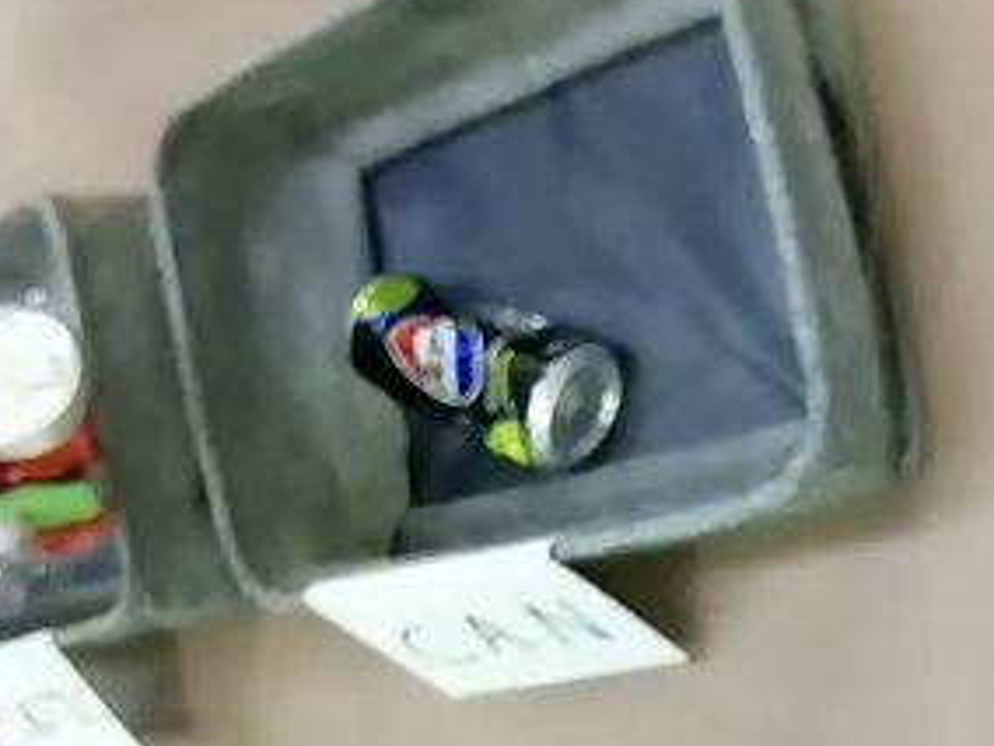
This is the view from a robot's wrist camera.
At full length, the dark can located at (533, 380) measures close to 12.1 centimetres.
